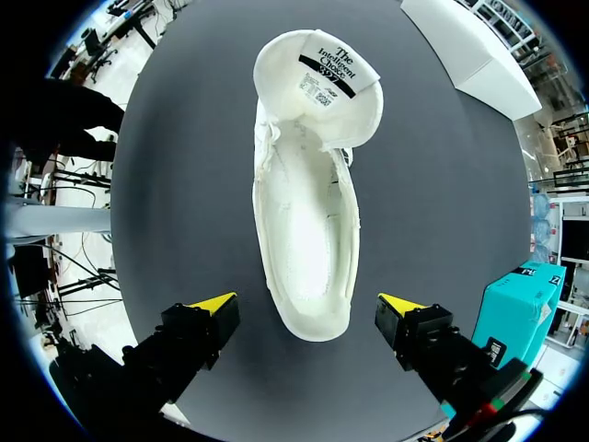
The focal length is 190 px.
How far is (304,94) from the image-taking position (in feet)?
0.34

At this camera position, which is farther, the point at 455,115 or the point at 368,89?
the point at 455,115

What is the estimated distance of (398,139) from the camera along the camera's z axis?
0.750 ft

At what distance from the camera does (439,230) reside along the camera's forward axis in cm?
23.6

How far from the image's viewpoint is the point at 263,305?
0.23 metres

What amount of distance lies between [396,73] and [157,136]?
0.40 m

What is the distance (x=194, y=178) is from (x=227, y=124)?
0.08m

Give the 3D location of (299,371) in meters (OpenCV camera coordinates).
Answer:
(-0.013, 0.218, 0.231)

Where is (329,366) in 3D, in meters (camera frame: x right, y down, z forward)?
(0.031, 0.208, 0.233)

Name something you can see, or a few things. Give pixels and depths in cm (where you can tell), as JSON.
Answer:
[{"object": "tongue", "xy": [322, 78], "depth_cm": 8.2}, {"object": "shoe", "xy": [309, 211]}]

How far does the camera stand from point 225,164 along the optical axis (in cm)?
21.8

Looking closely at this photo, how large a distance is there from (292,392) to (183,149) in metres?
0.41

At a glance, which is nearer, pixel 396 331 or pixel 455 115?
pixel 396 331

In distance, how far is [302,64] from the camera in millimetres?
76

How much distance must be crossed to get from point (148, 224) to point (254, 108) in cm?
22.4

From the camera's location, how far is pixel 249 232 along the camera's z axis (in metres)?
0.22

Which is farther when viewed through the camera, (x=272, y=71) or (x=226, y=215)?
(x=226, y=215)

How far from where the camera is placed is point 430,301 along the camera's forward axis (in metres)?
0.24
